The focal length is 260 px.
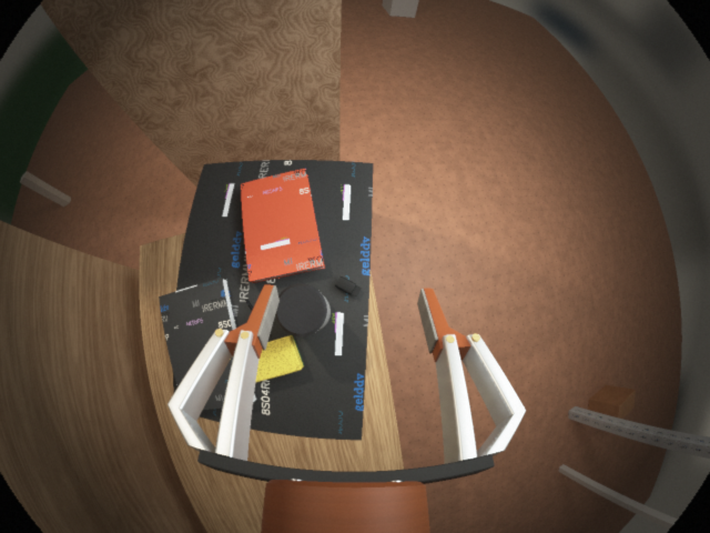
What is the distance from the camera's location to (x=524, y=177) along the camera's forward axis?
1.356 m

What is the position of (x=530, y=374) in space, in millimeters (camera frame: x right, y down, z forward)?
(994, 611, 1112)

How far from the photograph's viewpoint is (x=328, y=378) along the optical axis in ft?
1.396

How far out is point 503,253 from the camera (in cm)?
123.8

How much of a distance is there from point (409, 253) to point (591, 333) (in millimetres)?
1462

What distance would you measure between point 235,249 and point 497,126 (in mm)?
1857

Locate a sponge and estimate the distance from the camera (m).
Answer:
(279, 359), 0.397 m

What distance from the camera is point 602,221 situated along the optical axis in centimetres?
135.6

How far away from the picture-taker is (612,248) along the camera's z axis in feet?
4.322

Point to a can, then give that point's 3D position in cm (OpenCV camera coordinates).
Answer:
(302,310), at (-7.2, 6.0, 34.0)

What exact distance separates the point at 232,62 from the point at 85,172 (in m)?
2.327

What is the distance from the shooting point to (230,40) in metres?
0.318

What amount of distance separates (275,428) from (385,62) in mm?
2194

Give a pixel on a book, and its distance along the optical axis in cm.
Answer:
(280,227), 44.9 cm

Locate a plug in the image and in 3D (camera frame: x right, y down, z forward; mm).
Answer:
[347,287], at (-13, 36, 447)

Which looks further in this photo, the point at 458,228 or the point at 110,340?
the point at 458,228

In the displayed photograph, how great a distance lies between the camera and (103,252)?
112.0 cm

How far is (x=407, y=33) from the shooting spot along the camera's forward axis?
5.366 ft

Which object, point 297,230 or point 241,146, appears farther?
point 241,146

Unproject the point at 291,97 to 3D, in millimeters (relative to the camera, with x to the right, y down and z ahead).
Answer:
(-159, -420, 524)

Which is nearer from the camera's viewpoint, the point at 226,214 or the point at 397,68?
the point at 226,214
